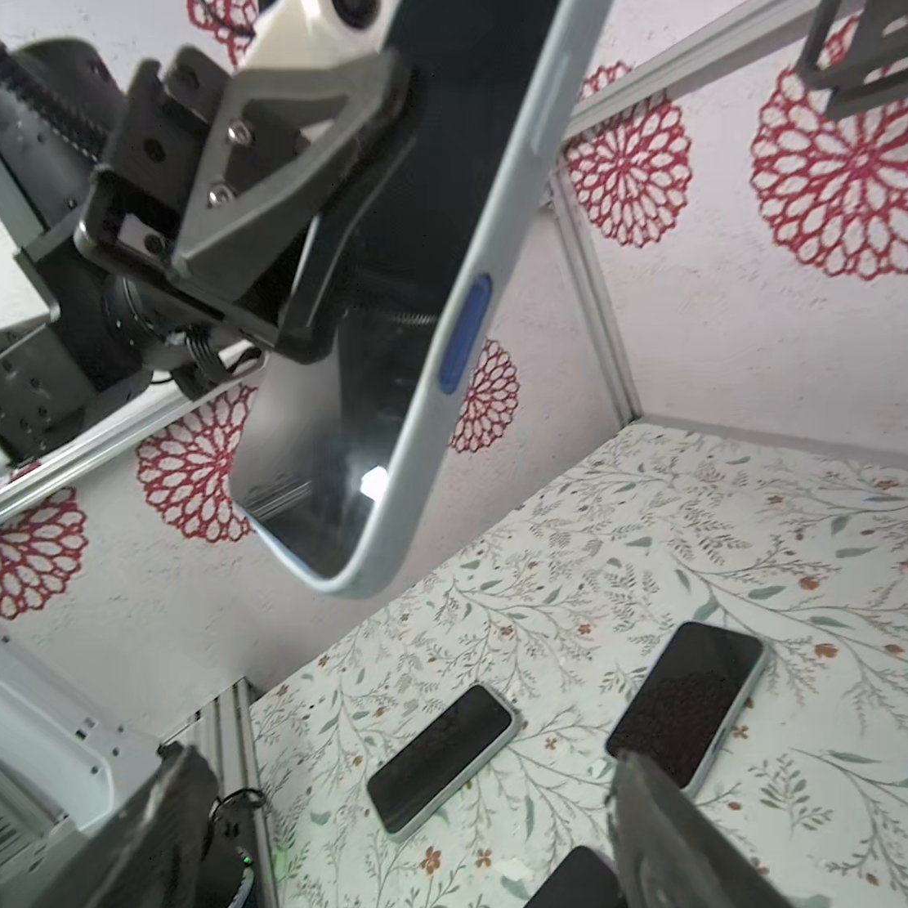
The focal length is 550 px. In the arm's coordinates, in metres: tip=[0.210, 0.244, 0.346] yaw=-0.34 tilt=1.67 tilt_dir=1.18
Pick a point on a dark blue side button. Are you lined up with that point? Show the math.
Dark blue side button: at (478, 300)
Spot straight below the gripper: below the image
Error right in the image ~ 0.045 m
Error up in the image ~ 0.033 m
Image right, in the arm's axes = (cos(yaw), sin(yaw)) = (cos(-0.34), sin(-0.34)) = (0.943, -0.333)
Image up, in the arm's axes = (-sin(yaw), cos(yaw)) = (0.333, 0.943)
Move = error right * image right + error up * image up = 0.045 * (0.943, -0.333) + 0.033 * (0.333, 0.943) = (0.053, 0.016) m
Target = tip + move = (0.210, 0.244) + (0.053, 0.016) = (0.263, 0.260) m
Distance to move = sqrt(0.053**2 + 0.016**2) = 0.055 m
Lined up (within 0.02 m)? 0.055 >= 0.02, so no
